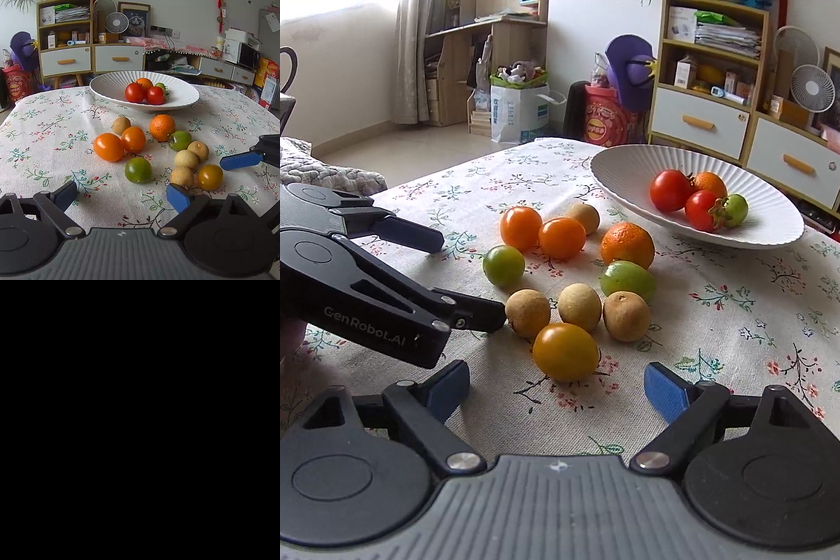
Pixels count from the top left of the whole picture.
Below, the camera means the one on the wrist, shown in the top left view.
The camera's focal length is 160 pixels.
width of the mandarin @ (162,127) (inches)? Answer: 1.2in
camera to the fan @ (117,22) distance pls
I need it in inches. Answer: 36.8in
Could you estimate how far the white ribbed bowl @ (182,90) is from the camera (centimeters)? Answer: 29.7cm
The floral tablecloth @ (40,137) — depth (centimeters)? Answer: 21.6cm
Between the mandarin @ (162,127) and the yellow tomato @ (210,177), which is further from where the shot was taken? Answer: the mandarin
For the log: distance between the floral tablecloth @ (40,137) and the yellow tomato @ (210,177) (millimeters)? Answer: 225mm
